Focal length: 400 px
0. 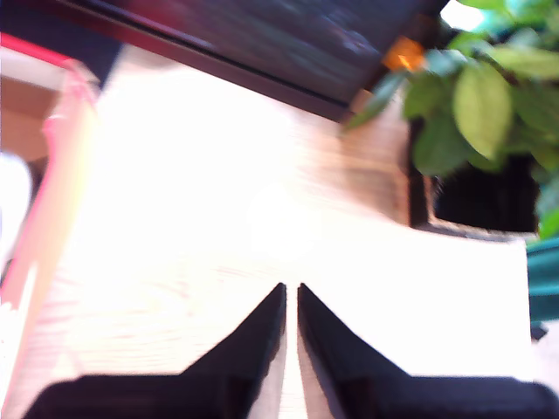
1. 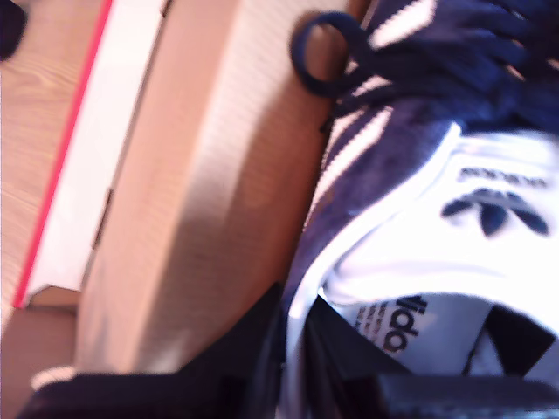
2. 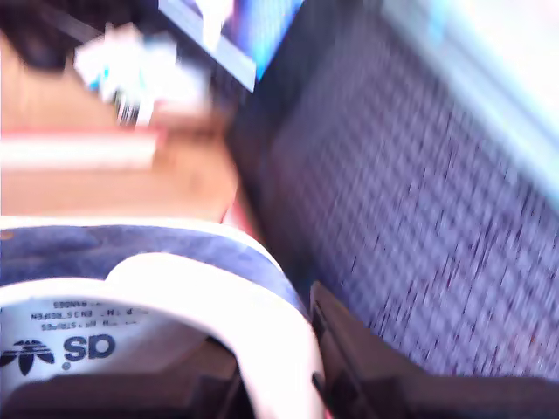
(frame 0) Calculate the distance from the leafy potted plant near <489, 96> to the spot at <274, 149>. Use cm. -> About 19.3cm
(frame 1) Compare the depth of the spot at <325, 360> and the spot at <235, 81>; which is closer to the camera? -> The spot at <325, 360>
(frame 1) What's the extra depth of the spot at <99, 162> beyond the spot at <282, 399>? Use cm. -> About 18.9cm
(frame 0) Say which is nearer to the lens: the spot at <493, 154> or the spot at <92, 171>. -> The spot at <493, 154>
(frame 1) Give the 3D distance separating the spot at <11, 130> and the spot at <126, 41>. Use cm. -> About 21.7cm
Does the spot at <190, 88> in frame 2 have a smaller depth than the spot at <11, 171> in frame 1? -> Nope
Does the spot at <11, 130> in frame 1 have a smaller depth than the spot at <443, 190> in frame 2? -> Nope
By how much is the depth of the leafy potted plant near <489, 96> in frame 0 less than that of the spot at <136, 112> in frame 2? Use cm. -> 41.6cm
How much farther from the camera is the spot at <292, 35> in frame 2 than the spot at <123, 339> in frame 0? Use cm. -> 16.5cm
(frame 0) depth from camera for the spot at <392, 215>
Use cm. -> About 39.7cm
